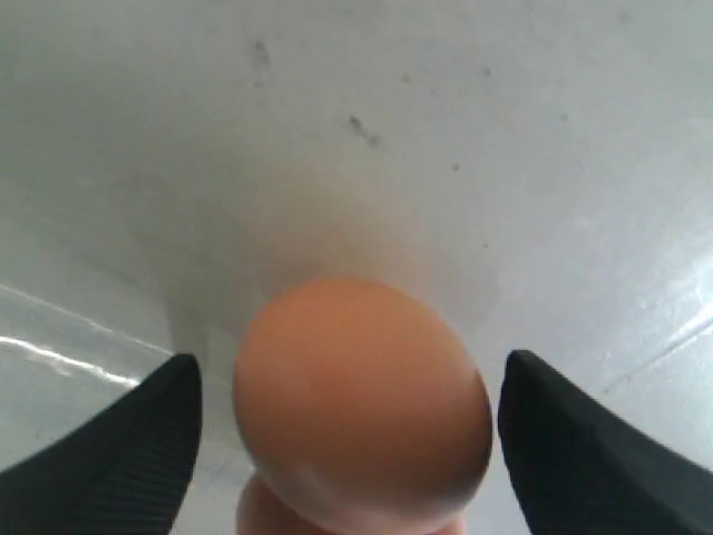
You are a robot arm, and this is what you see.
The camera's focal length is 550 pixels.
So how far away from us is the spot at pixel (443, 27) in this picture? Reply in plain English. It's about 8.9 cm away.
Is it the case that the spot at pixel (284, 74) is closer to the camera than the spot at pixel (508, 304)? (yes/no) Yes
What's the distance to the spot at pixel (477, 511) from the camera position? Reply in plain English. That's 19.1 cm.
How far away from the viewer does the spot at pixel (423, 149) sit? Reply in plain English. It's 10.1 cm away.
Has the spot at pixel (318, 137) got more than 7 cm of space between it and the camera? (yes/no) Yes
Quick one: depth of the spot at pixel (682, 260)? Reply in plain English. Somewhere near 12.4 cm.
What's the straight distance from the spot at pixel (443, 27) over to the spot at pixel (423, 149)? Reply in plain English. Around 2.1 cm, point to point.
